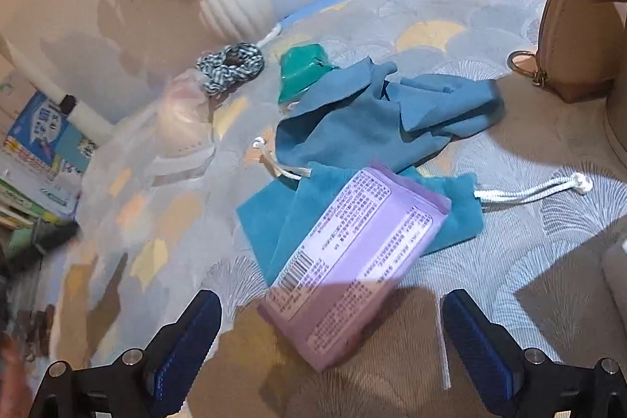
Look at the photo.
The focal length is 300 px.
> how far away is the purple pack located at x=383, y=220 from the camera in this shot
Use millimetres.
Somewhere near 108 millimetres.
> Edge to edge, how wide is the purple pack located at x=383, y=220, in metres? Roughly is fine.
Roughly 0.04 metres.
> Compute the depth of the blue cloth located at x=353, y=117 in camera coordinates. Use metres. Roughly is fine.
Its depth is about 0.15 metres.
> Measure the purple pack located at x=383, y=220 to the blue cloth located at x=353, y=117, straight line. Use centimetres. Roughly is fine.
They're about 7 centimetres apart.
